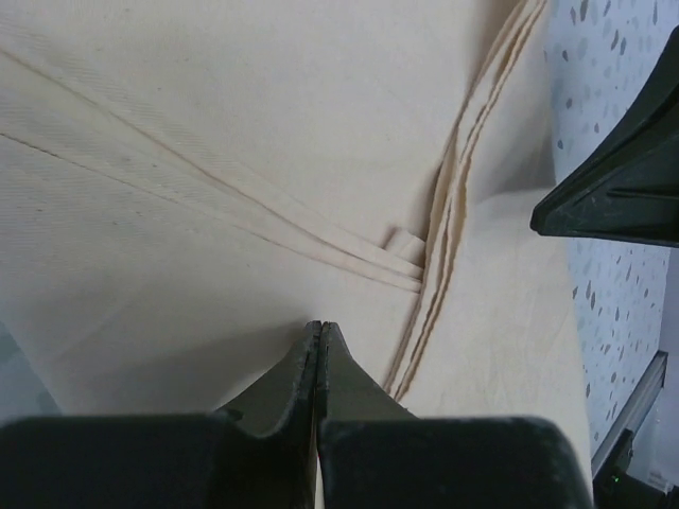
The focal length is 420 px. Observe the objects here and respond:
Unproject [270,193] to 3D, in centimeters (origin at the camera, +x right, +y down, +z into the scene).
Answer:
(-2.7, -2.3, 14.8)

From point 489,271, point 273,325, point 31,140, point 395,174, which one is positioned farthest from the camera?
point 489,271

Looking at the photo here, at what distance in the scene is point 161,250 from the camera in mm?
125

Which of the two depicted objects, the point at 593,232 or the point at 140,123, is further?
the point at 593,232

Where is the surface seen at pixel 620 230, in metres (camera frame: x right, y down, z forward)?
(0.139, -0.014, 0.207)

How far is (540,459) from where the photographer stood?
0.104ft

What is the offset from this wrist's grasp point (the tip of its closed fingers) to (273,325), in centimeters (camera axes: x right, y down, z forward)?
(-1.9, 0.1, 0.8)

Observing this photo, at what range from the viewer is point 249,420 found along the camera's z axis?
0.069 metres

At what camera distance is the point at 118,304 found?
119 millimetres

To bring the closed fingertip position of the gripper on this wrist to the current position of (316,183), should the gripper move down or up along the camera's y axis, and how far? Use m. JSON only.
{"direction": "up", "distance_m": 0.054}

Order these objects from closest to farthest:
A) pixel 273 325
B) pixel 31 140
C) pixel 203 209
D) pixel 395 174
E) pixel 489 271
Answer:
pixel 31 140, pixel 203 209, pixel 273 325, pixel 395 174, pixel 489 271

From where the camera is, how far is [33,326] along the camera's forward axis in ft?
0.352

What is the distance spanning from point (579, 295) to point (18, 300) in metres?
0.433

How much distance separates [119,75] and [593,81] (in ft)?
1.192

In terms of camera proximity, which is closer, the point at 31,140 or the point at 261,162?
the point at 31,140

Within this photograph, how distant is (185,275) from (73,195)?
0.038 m

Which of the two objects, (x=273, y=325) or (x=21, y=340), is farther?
(x=273, y=325)

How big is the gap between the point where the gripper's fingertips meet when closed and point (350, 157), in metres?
0.073

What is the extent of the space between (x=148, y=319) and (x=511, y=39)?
0.753 ft

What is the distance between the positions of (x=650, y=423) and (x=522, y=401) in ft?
2.098

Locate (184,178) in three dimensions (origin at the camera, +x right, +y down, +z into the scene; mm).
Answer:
(-50, -25, 127)

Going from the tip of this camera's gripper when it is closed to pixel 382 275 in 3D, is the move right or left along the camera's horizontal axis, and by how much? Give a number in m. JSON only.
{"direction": "right", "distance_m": 0.025}

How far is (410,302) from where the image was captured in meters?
0.208

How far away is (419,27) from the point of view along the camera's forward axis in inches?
7.37

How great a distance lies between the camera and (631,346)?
0.577 meters

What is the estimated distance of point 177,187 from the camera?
0.414 feet

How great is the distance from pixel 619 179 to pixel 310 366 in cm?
17.9
